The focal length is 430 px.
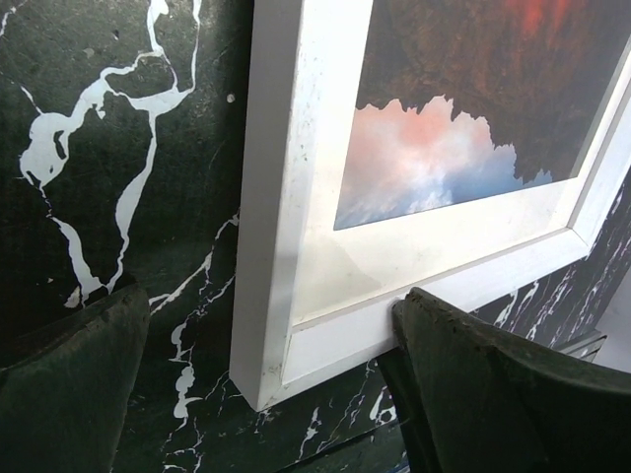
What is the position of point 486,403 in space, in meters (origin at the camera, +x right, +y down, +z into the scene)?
(0.036, 0.035, 0.091)

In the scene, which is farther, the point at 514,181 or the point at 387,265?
the point at 514,181

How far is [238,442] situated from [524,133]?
0.24 m

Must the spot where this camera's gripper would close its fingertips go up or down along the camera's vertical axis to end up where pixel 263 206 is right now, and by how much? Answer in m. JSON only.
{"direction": "up", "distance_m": 0.029}

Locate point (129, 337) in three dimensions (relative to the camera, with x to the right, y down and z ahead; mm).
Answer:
(-57, 31, 125)

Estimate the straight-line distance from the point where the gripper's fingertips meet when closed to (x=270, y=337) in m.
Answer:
0.03

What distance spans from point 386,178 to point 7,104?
5.80 inches

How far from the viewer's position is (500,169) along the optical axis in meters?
0.26

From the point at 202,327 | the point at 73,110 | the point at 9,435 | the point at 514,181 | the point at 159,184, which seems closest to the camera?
the point at 9,435

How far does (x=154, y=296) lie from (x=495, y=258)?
22.9 centimetres

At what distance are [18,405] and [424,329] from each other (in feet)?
0.34

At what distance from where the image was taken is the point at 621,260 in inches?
23.65

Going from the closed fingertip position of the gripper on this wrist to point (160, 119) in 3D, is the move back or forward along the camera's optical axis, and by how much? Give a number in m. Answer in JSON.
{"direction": "back", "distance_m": 0.022}

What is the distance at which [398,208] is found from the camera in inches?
8.39

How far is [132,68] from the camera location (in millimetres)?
116

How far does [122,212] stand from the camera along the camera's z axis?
0.429 feet

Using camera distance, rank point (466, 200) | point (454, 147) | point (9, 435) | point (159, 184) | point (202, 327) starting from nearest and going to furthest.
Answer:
point (9, 435)
point (159, 184)
point (202, 327)
point (454, 147)
point (466, 200)

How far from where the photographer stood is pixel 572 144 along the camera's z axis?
12.37 inches

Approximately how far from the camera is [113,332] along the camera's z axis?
11.2 cm

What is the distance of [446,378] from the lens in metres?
0.11

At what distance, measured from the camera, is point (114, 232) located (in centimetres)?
13.2

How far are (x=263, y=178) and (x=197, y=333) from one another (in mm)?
73

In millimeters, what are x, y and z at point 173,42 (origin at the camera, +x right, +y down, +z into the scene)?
(-41, -56, 120)

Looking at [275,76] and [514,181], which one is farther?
[514,181]

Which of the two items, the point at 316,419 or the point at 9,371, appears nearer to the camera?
the point at 9,371

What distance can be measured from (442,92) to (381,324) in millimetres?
117

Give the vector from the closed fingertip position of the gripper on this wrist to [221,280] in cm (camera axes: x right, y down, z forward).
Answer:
(-2.3, -0.2, 2.0)
